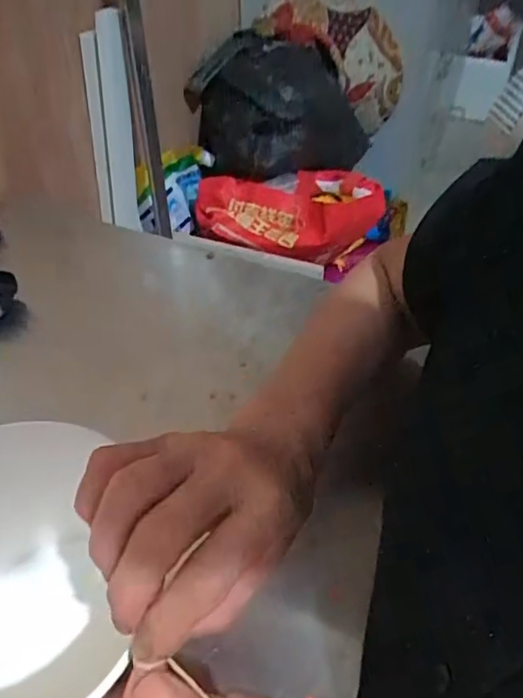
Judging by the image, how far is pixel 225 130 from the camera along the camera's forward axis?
39.90 inches

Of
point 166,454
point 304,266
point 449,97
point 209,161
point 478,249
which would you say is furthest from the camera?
point 449,97

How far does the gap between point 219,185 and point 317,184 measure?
7.06 inches

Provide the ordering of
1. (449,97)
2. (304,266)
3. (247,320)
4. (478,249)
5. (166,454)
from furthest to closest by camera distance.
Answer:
(449,97) → (304,266) → (247,320) → (478,249) → (166,454)

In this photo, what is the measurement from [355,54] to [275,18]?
162mm

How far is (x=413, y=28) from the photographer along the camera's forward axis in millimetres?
1075

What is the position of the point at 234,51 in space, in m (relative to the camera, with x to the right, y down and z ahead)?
(-0.047, -0.529, 1.001)

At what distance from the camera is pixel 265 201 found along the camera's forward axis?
40.17 inches

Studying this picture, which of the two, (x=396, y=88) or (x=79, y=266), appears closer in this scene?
(x=79, y=266)

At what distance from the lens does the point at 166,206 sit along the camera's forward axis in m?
1.081

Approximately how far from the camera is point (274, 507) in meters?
0.237

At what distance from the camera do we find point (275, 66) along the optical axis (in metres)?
0.976

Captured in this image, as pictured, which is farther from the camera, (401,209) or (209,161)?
(401,209)

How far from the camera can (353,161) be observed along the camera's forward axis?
1161mm

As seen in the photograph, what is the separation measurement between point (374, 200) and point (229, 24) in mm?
446

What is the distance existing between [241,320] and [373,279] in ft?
0.609

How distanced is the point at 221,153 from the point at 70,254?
515 millimetres

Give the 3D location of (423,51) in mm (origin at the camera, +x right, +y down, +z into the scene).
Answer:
(332, -611, 1157)

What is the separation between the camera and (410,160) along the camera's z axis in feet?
4.678

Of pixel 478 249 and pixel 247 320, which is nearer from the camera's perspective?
pixel 478 249

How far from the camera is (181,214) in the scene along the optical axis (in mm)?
1130

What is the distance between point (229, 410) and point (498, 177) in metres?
0.279

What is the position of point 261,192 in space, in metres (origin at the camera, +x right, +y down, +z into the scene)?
(-0.001, -0.286, 1.030)
